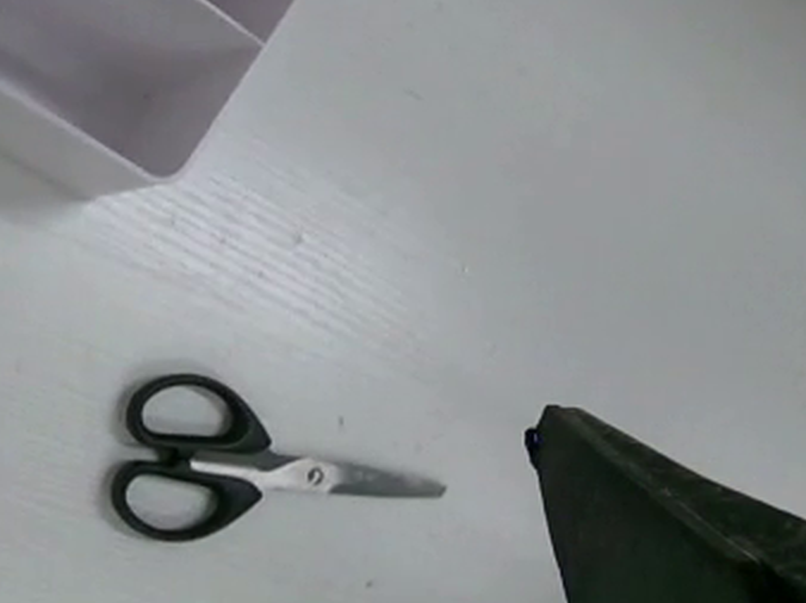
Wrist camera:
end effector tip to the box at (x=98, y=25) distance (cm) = 19.6
